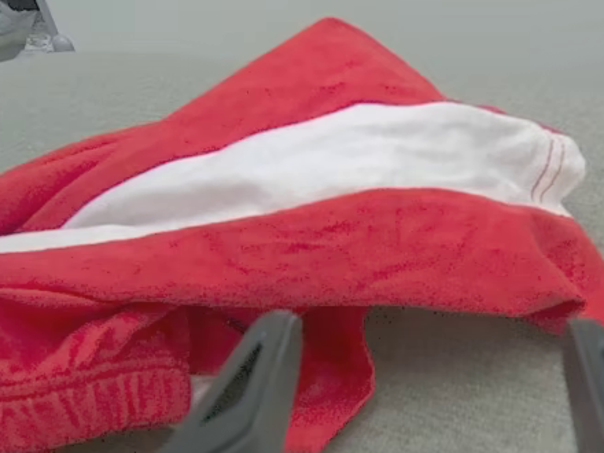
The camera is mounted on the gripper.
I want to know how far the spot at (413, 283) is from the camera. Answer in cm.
The spot at (413, 283) appears at a camera distance of 17.3 cm.
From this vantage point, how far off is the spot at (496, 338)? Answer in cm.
Looking through the camera, the spot at (496, 338) is about 21.0 cm away.
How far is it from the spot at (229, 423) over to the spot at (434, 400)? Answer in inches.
Going straight from the spot at (229, 423) to the spot at (434, 400) covers 4.9 in.
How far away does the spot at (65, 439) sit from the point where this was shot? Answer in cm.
Along the camera's viewing axis, the spot at (65, 439) is 17.3 cm out.
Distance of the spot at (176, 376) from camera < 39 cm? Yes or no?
yes
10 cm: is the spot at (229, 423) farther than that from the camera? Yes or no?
no
